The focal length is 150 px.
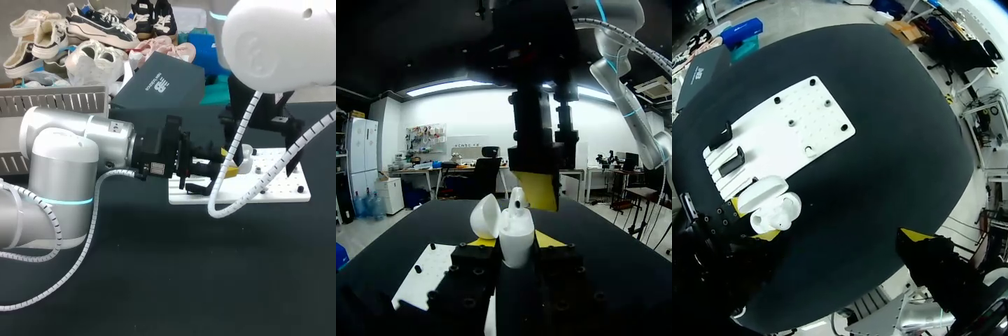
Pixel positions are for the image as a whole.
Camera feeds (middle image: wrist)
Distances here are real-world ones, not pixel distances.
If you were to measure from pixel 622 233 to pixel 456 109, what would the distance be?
11.434 ft

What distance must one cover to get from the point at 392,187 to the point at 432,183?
0.959 meters

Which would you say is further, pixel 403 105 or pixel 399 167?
pixel 403 105

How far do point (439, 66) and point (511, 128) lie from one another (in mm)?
2114

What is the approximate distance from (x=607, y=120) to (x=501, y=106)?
106.10 inches

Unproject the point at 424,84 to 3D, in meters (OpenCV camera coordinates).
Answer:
(-1.868, -1.909, 2.612)

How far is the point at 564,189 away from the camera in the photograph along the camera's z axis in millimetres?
3118

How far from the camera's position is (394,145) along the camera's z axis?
116.97 inches

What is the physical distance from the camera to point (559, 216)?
448 mm

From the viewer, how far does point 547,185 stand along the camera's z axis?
7.9cm

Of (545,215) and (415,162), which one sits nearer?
(545,215)

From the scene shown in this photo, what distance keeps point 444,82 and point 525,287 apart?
327.5 centimetres

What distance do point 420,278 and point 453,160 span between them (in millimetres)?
3013

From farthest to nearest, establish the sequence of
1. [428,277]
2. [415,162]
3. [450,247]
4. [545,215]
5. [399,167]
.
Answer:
1. [415,162]
2. [399,167]
3. [545,215]
4. [450,247]
5. [428,277]

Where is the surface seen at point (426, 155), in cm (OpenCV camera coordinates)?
(-180.9, -30.3, 310.9)

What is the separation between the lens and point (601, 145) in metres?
3.006

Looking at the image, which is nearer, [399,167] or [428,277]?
[428,277]

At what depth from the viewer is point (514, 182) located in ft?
10.309

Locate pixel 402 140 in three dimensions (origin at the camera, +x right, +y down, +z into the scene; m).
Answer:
(-2.645, -0.741, 3.112)

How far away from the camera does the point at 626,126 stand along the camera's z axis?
9.784ft

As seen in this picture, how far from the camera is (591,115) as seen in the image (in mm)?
3004

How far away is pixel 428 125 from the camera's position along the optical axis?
3.061m

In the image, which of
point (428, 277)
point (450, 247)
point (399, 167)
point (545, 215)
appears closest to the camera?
point (428, 277)
